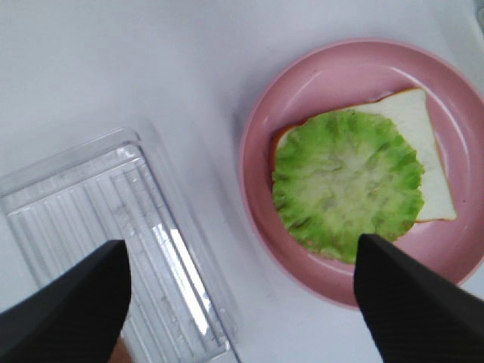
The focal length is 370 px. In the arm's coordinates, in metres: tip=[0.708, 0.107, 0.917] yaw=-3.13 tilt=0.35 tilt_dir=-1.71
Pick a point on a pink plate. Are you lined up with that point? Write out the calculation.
Pink plate: at (357, 71)
Spot straight below the gripper: (223, 199)
Gap right in the picture ≈ 0.107 m
Gap up in the picture ≈ 0.107 m
Picture right, in the arm's axes = (cos(yaw), sin(yaw)) = (cos(-3.13), sin(-3.13)) = (-1.000, -0.012)
Picture up, in the arm's axes = (-sin(yaw), cos(yaw)) = (0.012, -1.000)
Move = gap right × picture right + gap up × picture up = 0.107 × (-1.000, -0.012) + 0.107 × (0.012, -1.000) = (-0.106, -0.108) m
Goal = tip + move = (0.708, 0.107) + (-0.106, -0.108) = (0.602, -0.001) m
Distance to move = √((-0.106)² + (-0.108)²) = 0.151 m
Lined up (within 0.02 m)? 0.151 ≥ 0.02, so no
